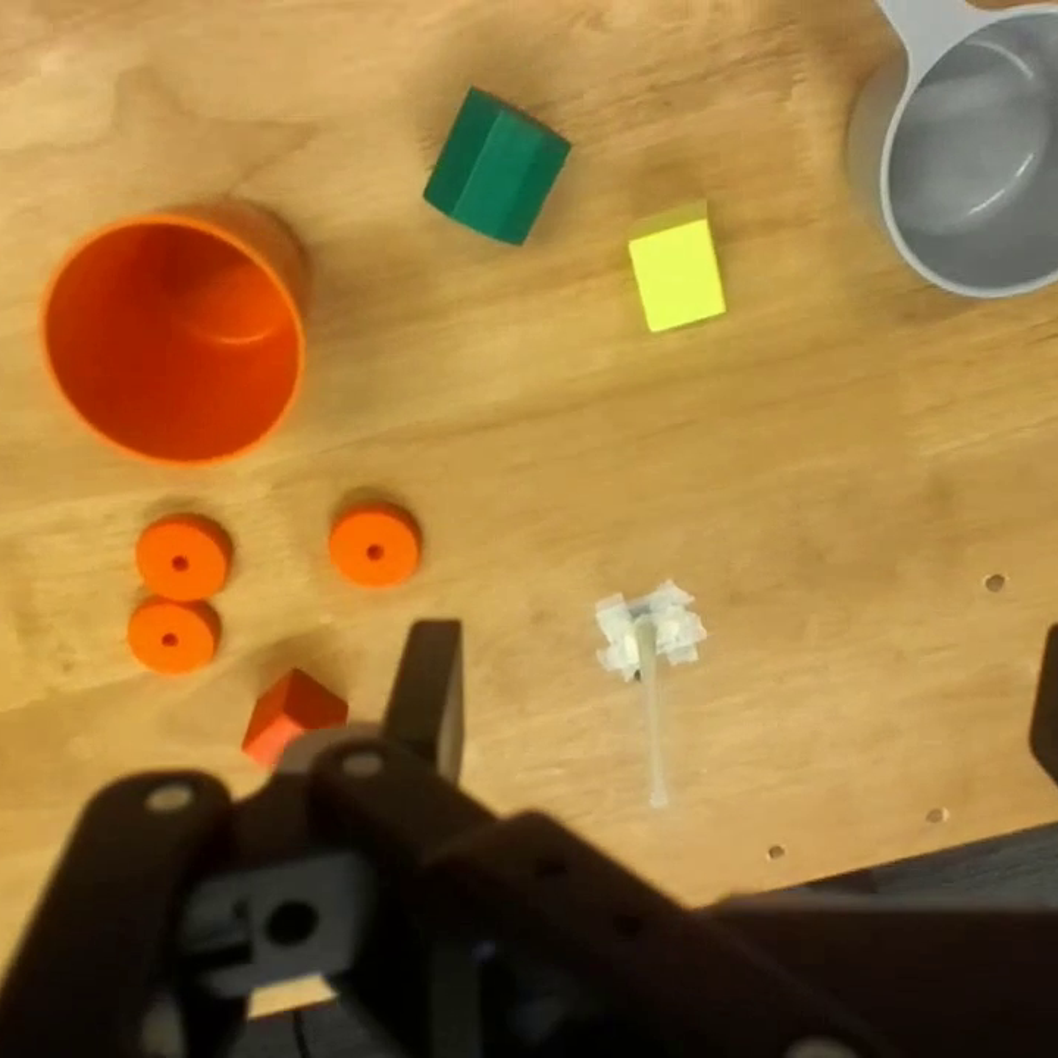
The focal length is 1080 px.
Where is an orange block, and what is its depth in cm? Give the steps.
Pixel: (297, 707)
Edge pixels: (248, 756), (325, 689)
Size in the image = sqrt((325 - 248)^2 + (756 - 689)^2) = 102 px
Physical size ≈ 4.2 cm
Depth = focal length * physical size / size in the image = 1080 * 4.2 / 102 = 44.5 cm
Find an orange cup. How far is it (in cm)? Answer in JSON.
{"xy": [172, 335], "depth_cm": 39.1}
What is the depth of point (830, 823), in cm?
53.2
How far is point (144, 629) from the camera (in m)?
0.45
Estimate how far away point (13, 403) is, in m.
0.41
